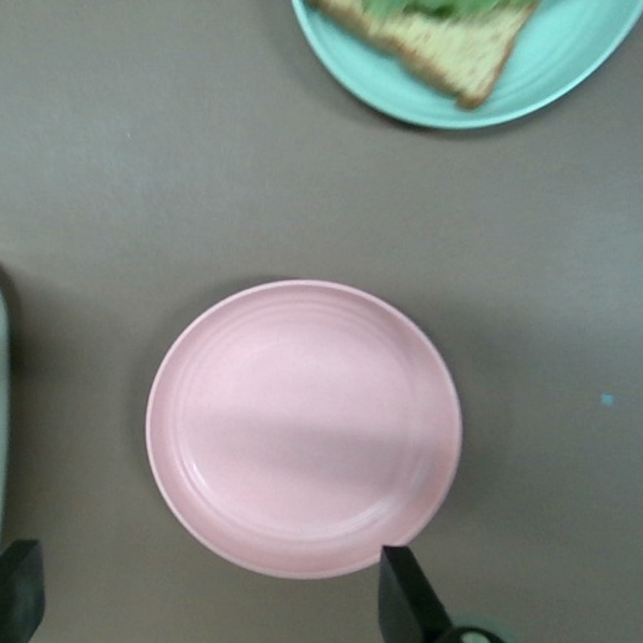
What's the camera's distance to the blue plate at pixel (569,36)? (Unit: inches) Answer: Approximately 12.5 inches.
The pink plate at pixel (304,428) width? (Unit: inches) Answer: Best guess: 8.0 inches.
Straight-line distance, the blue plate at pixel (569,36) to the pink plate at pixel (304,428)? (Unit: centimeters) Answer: About 27.6 centimeters, straight-line.
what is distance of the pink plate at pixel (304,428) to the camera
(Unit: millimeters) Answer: Somewhere near 383 millimeters.
